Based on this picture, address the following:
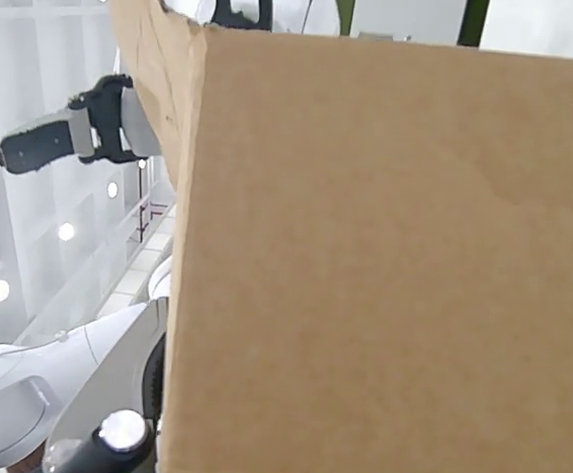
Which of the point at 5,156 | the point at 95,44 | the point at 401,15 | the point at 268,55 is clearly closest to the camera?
the point at 268,55

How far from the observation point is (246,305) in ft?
0.204

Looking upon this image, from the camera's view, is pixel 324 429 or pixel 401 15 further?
pixel 401 15

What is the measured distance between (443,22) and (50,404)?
1.161 metres

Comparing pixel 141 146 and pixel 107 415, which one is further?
pixel 141 146

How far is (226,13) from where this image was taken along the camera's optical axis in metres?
0.298

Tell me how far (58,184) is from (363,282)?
6505 millimetres

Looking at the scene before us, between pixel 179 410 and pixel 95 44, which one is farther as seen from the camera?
pixel 95 44

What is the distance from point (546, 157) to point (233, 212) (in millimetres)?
48

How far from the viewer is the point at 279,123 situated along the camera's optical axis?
77 millimetres

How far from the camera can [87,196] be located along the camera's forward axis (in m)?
6.433

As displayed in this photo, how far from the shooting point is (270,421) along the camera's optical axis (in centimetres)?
5.5

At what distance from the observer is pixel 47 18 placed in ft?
18.303

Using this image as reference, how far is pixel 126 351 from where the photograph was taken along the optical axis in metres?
0.099

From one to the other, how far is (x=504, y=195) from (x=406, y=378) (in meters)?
0.032

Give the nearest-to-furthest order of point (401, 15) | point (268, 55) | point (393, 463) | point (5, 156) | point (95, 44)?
point (393, 463)
point (268, 55)
point (5, 156)
point (401, 15)
point (95, 44)

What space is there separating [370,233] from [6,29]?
6132 mm

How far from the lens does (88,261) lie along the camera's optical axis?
6319 millimetres

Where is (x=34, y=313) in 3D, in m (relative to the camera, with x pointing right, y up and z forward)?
(-3.070, -0.902, 5.411)

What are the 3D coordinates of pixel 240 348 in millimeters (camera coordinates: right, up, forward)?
(-6, -14, 59)

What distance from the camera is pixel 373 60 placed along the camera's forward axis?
0.277ft

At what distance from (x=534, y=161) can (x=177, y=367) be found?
0.197 feet

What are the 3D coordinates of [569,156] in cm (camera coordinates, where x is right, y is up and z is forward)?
(4.2, 1.2, 7.9)
